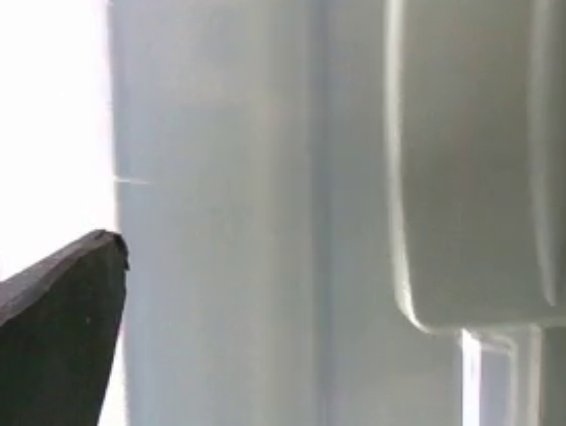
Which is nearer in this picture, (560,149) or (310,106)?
(560,149)

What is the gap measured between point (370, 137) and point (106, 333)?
3.07 inches

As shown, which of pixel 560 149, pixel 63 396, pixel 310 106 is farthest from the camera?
pixel 310 106

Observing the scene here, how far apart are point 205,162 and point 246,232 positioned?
0.063ft

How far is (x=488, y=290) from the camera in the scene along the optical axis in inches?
5.96

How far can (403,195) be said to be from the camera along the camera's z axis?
148 millimetres

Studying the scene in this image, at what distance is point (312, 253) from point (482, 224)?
55mm

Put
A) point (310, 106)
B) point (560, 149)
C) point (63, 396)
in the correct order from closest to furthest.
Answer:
point (63, 396) → point (560, 149) → point (310, 106)

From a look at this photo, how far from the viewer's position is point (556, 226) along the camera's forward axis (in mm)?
148

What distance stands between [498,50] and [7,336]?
9.3 centimetres

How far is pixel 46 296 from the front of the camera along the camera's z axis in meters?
0.12

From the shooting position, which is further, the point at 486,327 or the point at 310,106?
the point at 310,106

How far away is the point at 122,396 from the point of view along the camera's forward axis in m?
0.20

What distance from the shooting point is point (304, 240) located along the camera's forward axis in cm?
19.4

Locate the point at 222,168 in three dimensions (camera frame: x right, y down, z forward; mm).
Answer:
(-14, -10, 189)

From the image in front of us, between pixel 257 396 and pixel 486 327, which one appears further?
pixel 257 396

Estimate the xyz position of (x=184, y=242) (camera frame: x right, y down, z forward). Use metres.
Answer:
(-0.022, 0.007, 0.192)

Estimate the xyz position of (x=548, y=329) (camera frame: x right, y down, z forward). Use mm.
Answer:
(53, 23, 160)

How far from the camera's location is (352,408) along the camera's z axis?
20.1 cm

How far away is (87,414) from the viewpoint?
0.445 feet

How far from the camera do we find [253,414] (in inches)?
7.88

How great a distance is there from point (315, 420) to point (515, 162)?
8.9 cm

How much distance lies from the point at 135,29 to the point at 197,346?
0.245 feet
